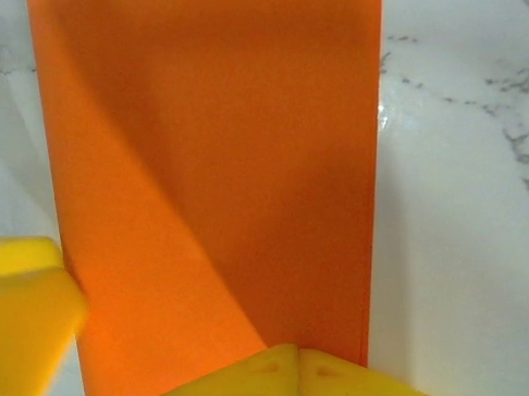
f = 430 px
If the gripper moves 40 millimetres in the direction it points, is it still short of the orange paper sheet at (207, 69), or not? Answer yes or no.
No.
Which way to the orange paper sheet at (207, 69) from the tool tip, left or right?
Left.
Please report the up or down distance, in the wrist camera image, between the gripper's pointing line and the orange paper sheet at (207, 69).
Up: 60 millimetres.
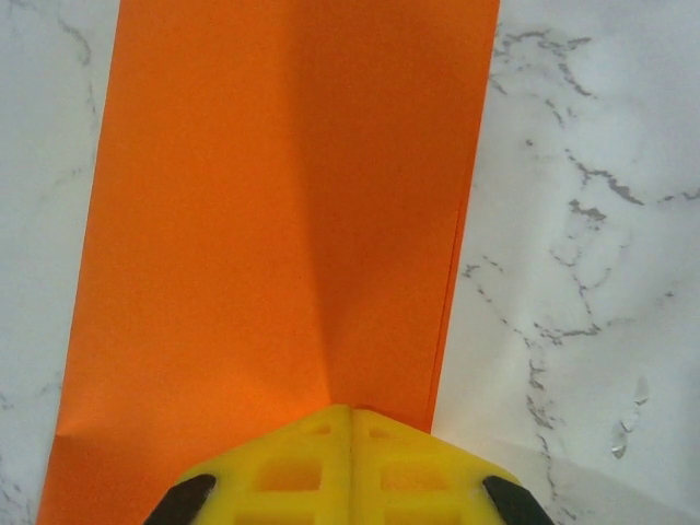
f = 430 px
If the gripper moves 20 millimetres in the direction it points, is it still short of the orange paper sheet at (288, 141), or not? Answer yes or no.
Yes.
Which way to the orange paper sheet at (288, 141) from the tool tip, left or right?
Left.
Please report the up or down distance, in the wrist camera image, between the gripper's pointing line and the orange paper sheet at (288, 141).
Up: 56 millimetres.
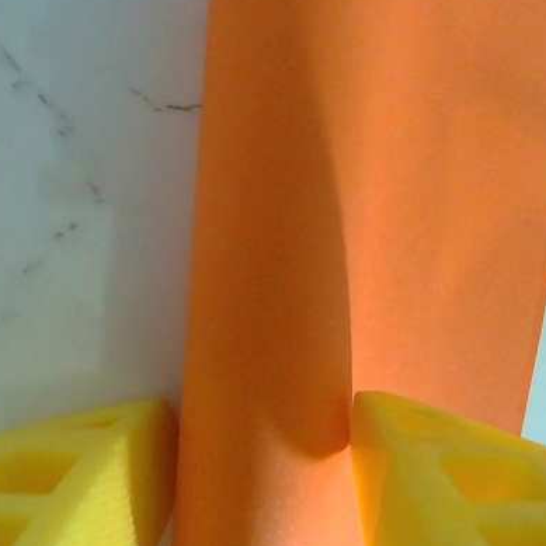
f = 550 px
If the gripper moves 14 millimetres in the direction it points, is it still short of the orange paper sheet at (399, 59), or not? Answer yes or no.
Yes.
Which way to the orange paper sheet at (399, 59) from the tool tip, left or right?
Right.
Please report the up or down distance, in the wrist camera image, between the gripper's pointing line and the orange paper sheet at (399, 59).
Up: 55 millimetres.
